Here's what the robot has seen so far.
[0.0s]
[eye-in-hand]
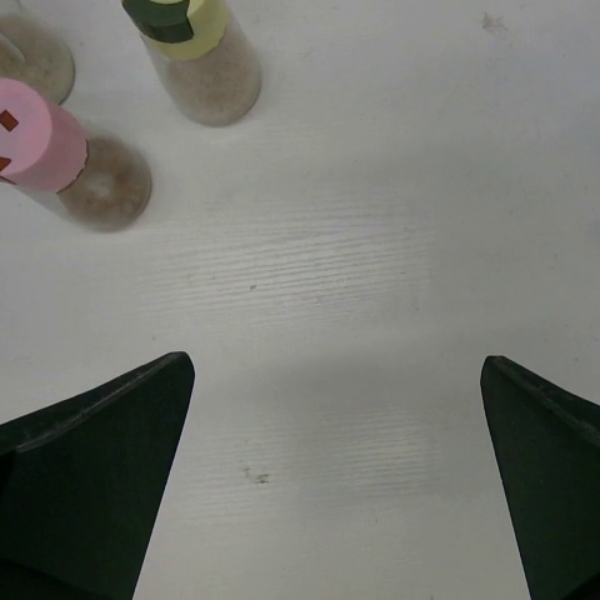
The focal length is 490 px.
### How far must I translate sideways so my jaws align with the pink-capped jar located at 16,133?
0.151 meters left

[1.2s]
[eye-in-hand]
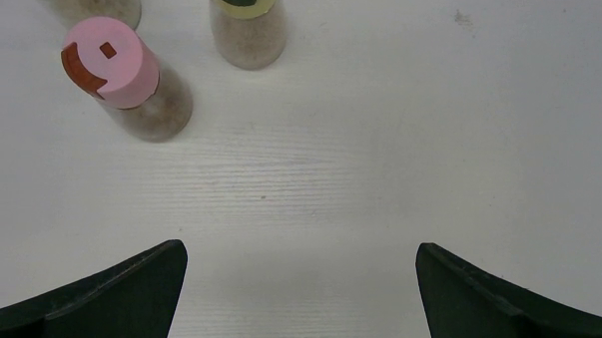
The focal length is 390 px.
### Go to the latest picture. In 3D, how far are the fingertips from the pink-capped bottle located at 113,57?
~0.171 meters

